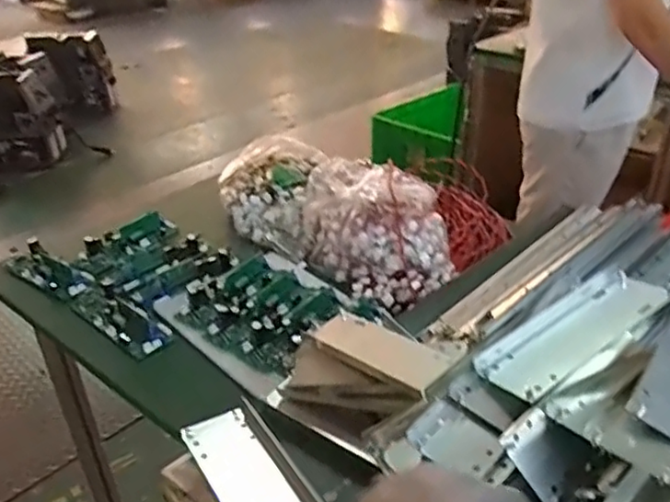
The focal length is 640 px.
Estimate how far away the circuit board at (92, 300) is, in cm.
93.4
